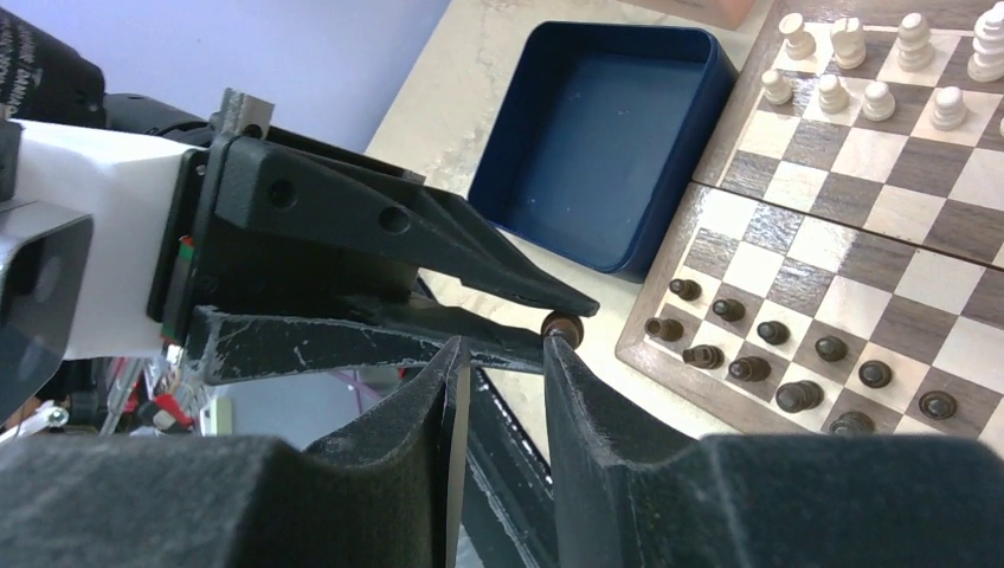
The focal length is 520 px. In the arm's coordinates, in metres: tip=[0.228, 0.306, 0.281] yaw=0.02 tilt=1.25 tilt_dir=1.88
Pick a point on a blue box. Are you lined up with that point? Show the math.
Blue box: pixel (622, 88)
Going straight down, the gripper lands at: (749, 383)
Gap right in the picture ≈ -0.085 m
Gap up in the picture ≈ 0.262 m
Picture right, in the arm's axes = (cos(yaw), sin(yaw)) = (cos(0.02), sin(0.02)) = (1.000, 0.020)
Picture up, in the arm's axes = (-sin(yaw), cos(yaw)) = (-0.020, 1.000)
Move = gap right × picture right + gap up × picture up = -0.085 × (1.000, 0.020) + 0.262 × (-0.020, 1.000) = (-0.090, 0.260) m
Target = tip + move = (0.228, 0.306) + (-0.090, 0.260) = (0.138, 0.566) m
Distance to move = √((-0.090)² + 0.260²) = 0.275 m
Lined up (within 0.02 m)? 0.275 ≥ 0.02, so no
